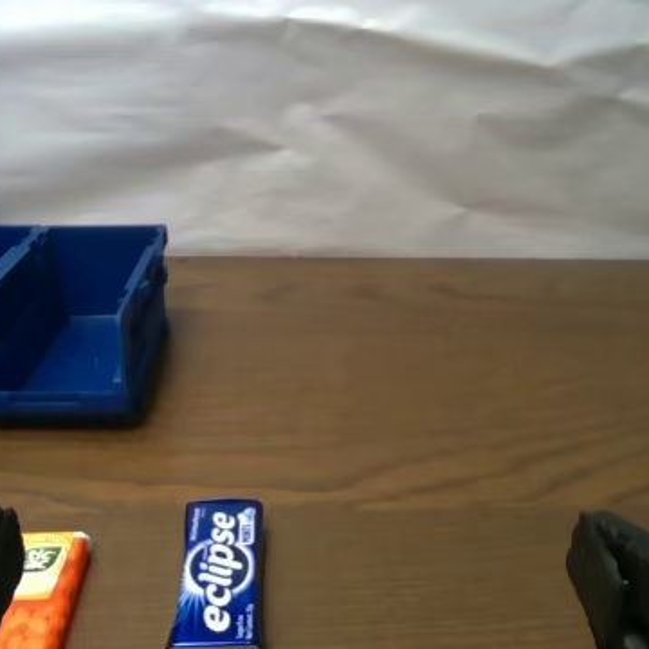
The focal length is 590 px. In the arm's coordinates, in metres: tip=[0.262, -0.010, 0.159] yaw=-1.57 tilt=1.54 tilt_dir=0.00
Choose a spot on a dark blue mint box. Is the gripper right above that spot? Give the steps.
Dark blue mint box: pixel (219, 610)
Going straight down, the gripper lands: below the image
Offset right in the image: about -0.035 m
Offset up in the image: about 0.083 m
Image right, in the arm's axes = (cos(yaw), sin(yaw)) = (cos(-1.57), sin(-1.57)) = (0.001, -1.000)
Image up, in the arm's axes = (-sin(yaw), cos(yaw)) = (1.000, 0.001)
Move = offset right * image right + offset up * image up = -0.035 * (0.001, -1.000) + 0.083 * (1.000, 0.001) = (0.083, 0.035) m
Target = tip + move = (0.262, -0.010) + (0.083, 0.035) = (0.345, 0.025) m
Length of the move = sqrt(0.083^2 + 0.035^2) = 0.090 m
Lined up (within 0.02 m)? 0.090 >= 0.02, so no
